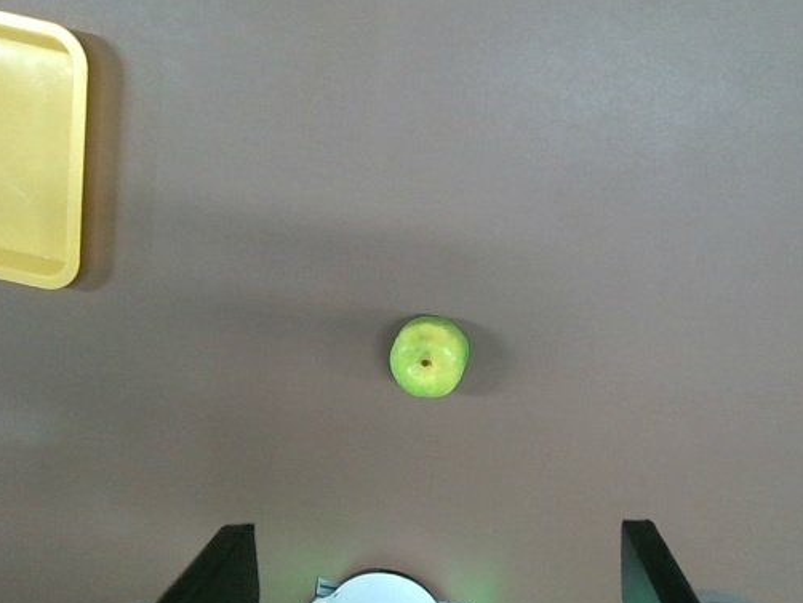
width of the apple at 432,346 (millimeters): 75
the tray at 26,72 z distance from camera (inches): 24.2
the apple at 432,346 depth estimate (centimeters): 60.2
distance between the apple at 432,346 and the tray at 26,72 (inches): 19.4
